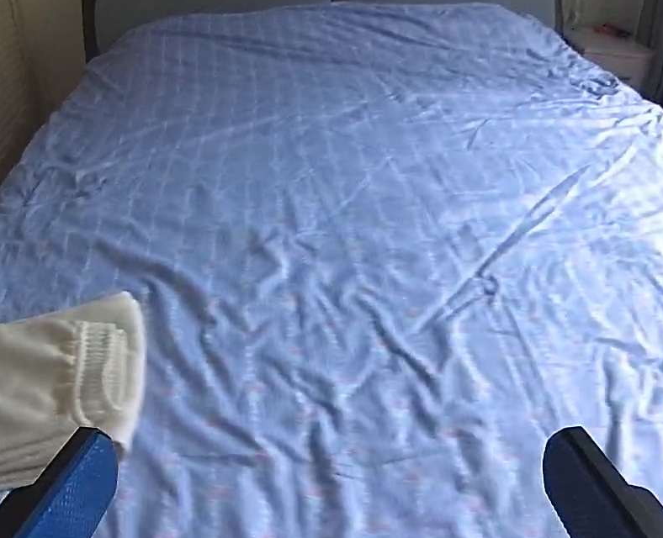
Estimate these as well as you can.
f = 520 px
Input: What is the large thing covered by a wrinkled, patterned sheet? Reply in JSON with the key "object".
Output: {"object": "bed"}
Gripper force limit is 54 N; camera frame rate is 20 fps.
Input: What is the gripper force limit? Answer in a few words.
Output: 54 N
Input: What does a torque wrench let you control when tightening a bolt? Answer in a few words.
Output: The torque applied.
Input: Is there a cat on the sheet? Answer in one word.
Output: No
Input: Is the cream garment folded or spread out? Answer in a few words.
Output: It is folded.
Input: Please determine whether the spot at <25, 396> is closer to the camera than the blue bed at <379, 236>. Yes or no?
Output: Yes.
